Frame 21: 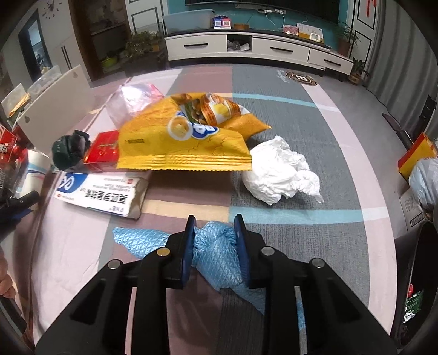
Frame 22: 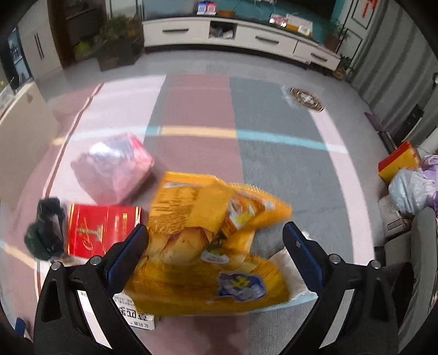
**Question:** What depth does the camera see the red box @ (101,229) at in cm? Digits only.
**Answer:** 11.8

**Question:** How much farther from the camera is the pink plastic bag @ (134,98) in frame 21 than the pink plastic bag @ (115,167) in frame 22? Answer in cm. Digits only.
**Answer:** 5.6

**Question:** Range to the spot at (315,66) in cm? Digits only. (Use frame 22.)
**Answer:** 136.5

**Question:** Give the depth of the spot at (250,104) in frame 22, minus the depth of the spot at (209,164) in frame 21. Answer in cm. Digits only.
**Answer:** 13.2

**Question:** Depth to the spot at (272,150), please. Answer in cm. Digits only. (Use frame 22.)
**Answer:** 20.7

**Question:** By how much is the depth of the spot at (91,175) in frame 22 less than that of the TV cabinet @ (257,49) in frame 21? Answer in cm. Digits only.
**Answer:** 114.0

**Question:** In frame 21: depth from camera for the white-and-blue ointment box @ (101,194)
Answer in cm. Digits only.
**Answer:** 13.7

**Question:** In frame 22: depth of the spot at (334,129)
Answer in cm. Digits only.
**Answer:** 25.2

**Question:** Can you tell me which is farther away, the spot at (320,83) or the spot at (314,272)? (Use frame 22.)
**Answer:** spot at (320,83)

